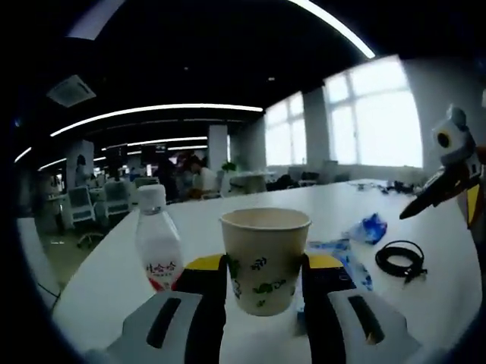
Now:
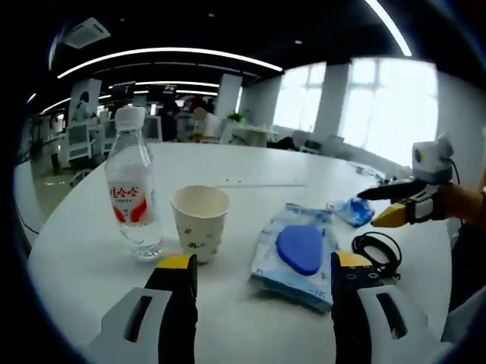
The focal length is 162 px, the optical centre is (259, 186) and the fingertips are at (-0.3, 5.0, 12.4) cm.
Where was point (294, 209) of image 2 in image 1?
[315, 246]
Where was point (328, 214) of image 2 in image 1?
[346, 241]
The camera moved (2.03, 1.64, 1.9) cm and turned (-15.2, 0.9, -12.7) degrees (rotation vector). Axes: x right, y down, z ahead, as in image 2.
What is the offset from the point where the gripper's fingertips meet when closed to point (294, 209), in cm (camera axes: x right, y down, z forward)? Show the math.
In image 1: (315, 246)
Lens distortion: small
With the camera's turn undone = (315, 246) rotated by (15.2, -0.9, 12.7) degrees = (300, 210)
Disparity in x = 300 - 294 = 6 px, too small to triangulate
Depth by eye ≈ 32.1 cm
Right of the camera ≈ 7.1 cm
Down from the camera ≈ 4.6 cm
From the fingertips = (right, down, depth) - fingertips = (7.1, 4.6, 32.1) - (-0.3, 5.0, 12.4) = (7.4, -0.4, 19.7) cm
Between the fingers? no
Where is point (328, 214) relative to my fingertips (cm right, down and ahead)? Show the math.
In image 1: (346, 241)
Lens distortion: too large to triangulate
Depth by eye ≈ 30.9 cm
Right of the camera ≈ 14.3 cm
Down from the camera ≈ 5.7 cm
From the fingertips = (right, down, depth) - fingertips = (14.3, 5.7, 30.9) - (-0.3, 5.0, 12.4) = (14.6, 0.7, 18.5) cm
Between the fingers? no
